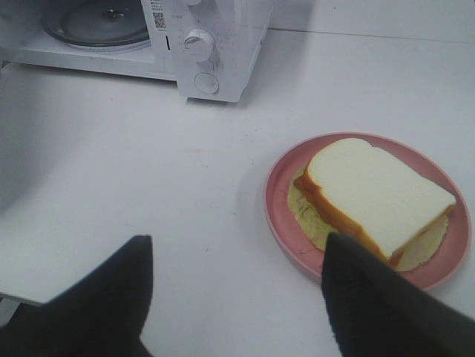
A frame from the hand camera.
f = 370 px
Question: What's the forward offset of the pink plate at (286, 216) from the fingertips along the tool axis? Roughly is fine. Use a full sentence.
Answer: Along the tool axis, the pink plate at (286, 216) sits beyond the tool tip by 26 cm.

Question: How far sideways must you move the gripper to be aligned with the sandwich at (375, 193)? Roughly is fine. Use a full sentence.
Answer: The lateral move that lines the hand up with the sandwich at (375, 193) is 14 cm right.

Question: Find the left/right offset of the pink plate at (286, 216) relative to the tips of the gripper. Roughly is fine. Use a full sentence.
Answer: Compared with the fingertips, the pink plate at (286, 216) sits off to the side by 6 cm right.

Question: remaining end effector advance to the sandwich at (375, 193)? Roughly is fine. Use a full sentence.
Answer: Moving straight along its axis, the tool tip reaches the level of the sandwich at (375, 193) after 24 cm.

